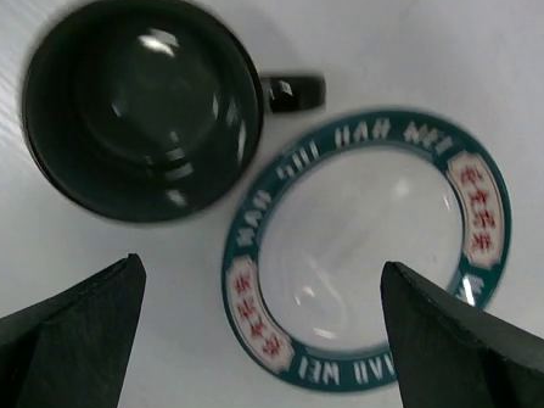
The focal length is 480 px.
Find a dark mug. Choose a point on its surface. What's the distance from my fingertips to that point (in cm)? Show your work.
Where the fingertips would meet: at (261, 269), depth ≈ 14.9 cm
Dark mug: at (149, 100), depth ≈ 25.5 cm
Forward = object depth − fingertip depth = 25.5 − 14.9 = 10.6 cm
Right of the fingertips ≈ -6.5 cm
Down from the fingertips ≈ -7.8 cm
Total distance = √(forward² + right² + down²) = √(10.6² + (-6.5)² + (-7.8)²) = 14.7 cm
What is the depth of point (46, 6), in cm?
23.5
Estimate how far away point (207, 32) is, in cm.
17.9
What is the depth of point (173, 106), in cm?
25.9
